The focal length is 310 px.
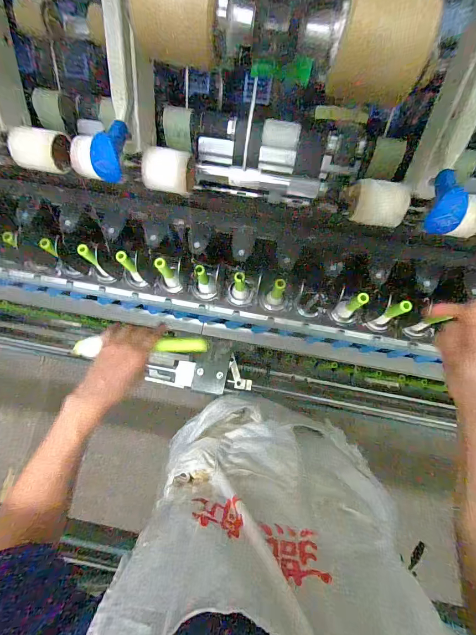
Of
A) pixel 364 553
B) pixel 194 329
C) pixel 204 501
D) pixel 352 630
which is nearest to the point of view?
pixel 352 630

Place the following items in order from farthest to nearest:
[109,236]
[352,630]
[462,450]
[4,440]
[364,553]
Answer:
[4,440]
[109,236]
[462,450]
[364,553]
[352,630]

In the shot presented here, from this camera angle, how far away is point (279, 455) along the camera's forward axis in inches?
16.27

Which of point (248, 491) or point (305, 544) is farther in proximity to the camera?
point (248, 491)

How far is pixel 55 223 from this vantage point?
0.509 metres

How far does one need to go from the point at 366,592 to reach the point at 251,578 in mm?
90

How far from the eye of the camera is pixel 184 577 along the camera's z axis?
0.230m

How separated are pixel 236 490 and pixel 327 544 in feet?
0.349

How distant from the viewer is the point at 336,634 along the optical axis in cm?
20.9

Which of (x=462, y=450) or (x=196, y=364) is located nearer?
(x=462, y=450)

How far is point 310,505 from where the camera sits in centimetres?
33.1

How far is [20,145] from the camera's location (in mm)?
314

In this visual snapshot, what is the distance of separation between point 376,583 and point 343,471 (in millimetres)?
185

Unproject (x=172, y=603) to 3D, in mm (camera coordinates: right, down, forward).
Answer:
(-44, 193, 211)

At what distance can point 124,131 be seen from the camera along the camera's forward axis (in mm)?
274

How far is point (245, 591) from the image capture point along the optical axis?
0.228m

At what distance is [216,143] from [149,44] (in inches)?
10.05

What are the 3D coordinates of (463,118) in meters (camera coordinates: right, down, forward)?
(0.174, -0.153, 0.240)

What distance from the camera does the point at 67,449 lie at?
385 mm

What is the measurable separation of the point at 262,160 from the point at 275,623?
405 millimetres

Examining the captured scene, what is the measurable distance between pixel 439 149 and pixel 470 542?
0.409m

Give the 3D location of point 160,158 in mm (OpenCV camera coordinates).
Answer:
(-76, -156, 305)

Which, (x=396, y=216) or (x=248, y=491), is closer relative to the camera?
(x=396, y=216)
